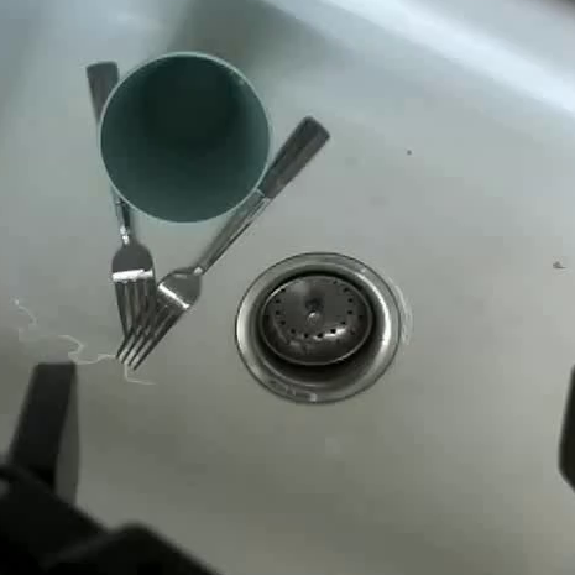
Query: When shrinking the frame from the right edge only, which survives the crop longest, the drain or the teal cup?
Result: the teal cup
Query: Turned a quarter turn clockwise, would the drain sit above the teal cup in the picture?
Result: no
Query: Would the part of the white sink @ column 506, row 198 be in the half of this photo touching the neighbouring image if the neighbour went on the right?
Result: yes
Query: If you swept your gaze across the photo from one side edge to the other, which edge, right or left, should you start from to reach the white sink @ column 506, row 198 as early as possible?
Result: right
